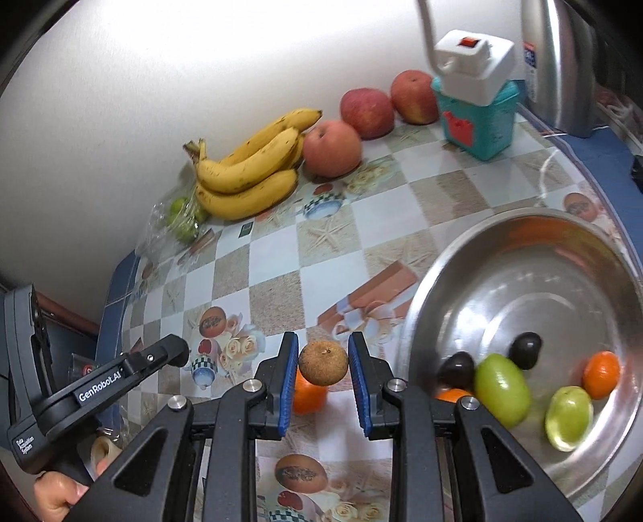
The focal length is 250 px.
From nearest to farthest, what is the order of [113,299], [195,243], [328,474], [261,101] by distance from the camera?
[328,474] < [261,101] < [195,243] < [113,299]

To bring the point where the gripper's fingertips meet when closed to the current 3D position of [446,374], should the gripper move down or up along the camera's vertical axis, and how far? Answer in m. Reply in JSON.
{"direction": "down", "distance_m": 0.030}

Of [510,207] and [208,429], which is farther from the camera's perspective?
[510,207]

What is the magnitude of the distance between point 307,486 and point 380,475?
6.6 cm

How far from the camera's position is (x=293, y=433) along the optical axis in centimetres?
18.4

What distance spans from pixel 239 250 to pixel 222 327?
100 millimetres

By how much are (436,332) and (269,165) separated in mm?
259

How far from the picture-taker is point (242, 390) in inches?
2.95

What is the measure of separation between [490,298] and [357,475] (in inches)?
6.87

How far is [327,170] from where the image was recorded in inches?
10.56

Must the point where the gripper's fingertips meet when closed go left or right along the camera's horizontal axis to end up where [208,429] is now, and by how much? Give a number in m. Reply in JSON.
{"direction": "left", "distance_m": 0.036}

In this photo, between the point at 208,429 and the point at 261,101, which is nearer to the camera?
the point at 208,429

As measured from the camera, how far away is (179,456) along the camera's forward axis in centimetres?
4.5

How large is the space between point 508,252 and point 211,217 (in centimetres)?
42.2

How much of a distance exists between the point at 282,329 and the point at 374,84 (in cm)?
36.8

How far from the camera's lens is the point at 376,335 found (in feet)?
0.629

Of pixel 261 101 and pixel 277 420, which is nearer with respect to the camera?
pixel 277 420

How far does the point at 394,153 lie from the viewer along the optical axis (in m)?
0.264

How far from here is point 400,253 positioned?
210 millimetres

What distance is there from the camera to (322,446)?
0.169m

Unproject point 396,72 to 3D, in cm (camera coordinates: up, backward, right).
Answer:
(31.0, -26.6, 11.6)

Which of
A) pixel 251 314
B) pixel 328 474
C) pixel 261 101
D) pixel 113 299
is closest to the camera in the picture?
pixel 328 474

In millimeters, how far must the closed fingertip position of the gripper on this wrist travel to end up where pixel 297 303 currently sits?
110

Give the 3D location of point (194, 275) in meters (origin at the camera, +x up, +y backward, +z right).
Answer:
(0.001, -0.335, -0.187)

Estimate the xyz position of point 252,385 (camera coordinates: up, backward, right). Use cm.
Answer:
(-3.8, -7.8, -2.4)

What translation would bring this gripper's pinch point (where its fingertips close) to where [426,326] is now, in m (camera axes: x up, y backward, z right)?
(0.002, -0.028, 0.073)

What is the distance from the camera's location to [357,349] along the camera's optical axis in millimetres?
105
